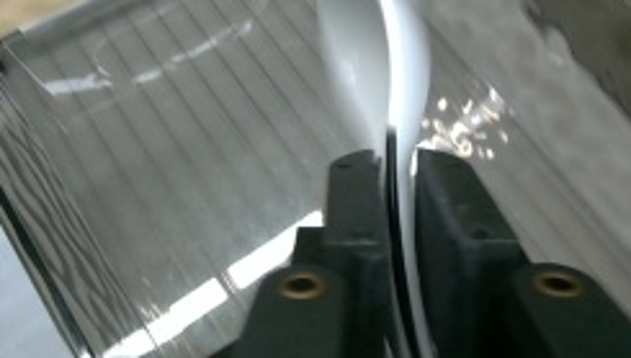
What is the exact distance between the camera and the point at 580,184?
194mm

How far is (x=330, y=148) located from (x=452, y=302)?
0.413 feet

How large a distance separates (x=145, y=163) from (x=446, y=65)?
11.7 centimetres

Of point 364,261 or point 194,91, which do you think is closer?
point 364,261

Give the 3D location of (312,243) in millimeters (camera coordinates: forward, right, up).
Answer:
(82, 0, -9)

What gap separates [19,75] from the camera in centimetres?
20.2

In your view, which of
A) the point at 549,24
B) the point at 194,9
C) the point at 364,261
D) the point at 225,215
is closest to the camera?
the point at 364,261

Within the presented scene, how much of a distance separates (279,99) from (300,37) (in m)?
0.028

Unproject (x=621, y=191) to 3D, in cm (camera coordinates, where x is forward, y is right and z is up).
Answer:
(17.9, 10.2, -0.4)

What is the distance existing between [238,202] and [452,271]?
12.2 cm

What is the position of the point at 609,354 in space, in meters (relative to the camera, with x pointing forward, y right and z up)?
(0.057, 0.031, -0.018)

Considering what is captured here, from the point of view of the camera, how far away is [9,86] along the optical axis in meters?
0.200

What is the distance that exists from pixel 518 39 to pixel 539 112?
2.8 centimetres

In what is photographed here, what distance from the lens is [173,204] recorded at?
190 mm

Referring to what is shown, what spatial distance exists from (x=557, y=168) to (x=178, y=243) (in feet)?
0.443

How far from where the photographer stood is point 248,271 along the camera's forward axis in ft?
0.601

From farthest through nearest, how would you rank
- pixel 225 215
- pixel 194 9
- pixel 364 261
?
pixel 194 9 > pixel 225 215 > pixel 364 261

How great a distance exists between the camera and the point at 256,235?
0.188 meters

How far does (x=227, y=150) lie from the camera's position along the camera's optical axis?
0.649 ft

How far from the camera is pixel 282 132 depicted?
20.1 cm

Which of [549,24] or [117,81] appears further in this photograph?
[117,81]

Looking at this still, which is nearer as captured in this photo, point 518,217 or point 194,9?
point 518,217

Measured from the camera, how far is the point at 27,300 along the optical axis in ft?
0.590
